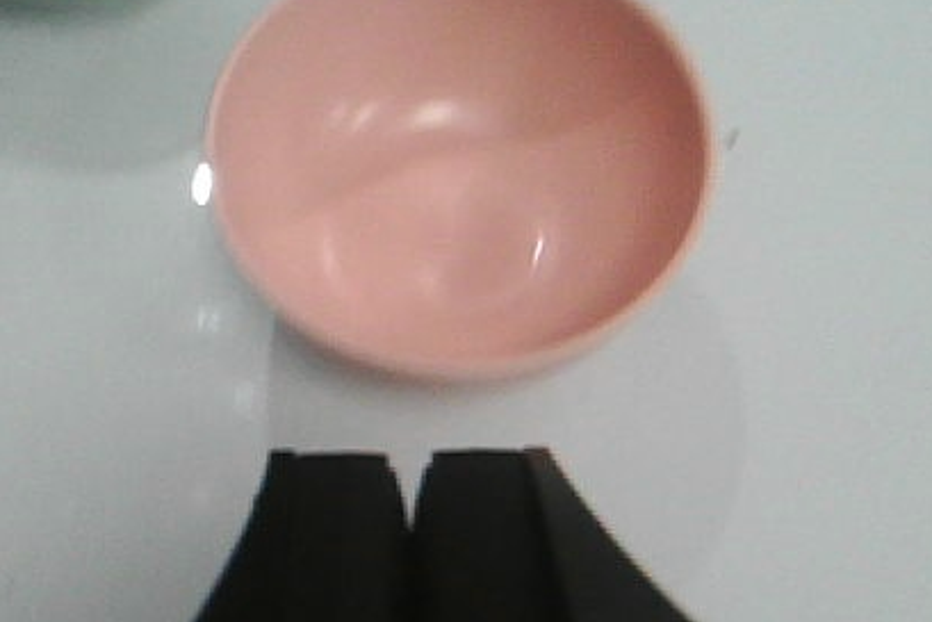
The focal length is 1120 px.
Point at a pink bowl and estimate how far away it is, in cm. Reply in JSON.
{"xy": [459, 140], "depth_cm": 36.1}
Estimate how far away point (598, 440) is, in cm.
32.0
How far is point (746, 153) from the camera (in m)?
0.368
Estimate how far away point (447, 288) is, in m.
0.342
